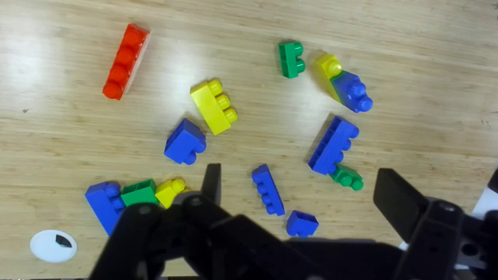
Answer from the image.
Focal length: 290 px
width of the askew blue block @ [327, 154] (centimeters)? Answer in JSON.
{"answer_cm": 5.4}

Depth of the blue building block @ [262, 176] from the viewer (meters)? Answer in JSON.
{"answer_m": 0.625}

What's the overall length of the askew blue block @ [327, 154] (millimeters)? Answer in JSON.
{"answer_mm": 130}

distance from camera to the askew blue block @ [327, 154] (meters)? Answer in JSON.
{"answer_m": 0.625}

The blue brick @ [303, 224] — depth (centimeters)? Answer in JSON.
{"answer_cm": 70.1}

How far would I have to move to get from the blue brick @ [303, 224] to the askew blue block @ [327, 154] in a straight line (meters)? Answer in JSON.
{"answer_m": 0.193}

